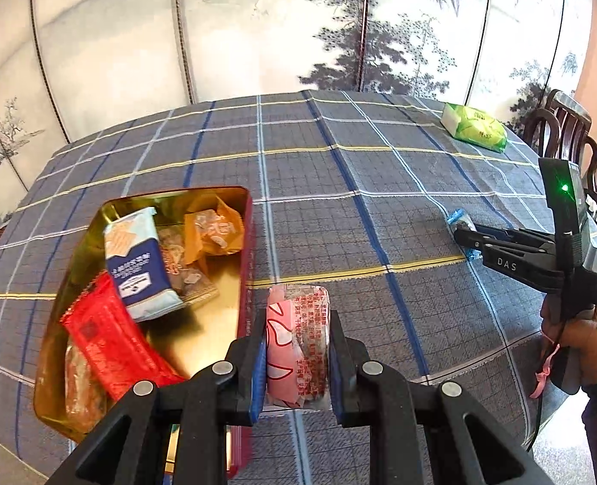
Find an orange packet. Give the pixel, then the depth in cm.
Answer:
[214,233], 22.5 cm

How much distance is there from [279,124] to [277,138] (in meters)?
0.055

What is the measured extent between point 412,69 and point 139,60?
825 mm

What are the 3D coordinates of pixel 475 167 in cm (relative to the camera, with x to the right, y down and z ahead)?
(30.7, -13.2, 37.3)

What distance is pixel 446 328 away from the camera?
0.200m

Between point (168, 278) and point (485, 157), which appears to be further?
point (485, 157)

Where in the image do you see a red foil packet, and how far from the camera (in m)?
[108,345], 0.140 m

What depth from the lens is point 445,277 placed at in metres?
0.235

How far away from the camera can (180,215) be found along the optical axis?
0.863 feet

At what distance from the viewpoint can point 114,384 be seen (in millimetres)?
130

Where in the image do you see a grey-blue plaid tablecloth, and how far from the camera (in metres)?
[343, 198], 0.306 metres

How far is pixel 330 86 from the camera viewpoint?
2.253ft

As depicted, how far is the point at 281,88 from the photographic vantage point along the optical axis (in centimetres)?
67.8

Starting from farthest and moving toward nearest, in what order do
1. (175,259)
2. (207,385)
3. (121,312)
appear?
(175,259)
(121,312)
(207,385)

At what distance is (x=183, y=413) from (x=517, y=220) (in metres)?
0.438

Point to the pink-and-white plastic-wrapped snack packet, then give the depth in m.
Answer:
(298, 345), 0.093 m

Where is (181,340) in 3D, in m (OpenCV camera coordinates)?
(-0.097, 0.081, 0.195)

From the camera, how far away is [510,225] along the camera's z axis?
285 mm

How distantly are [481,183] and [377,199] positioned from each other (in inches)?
8.26

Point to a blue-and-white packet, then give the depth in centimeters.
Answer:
(138, 267), 19.1 centimeters

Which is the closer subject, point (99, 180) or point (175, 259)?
point (175, 259)

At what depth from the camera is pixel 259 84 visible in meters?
0.661
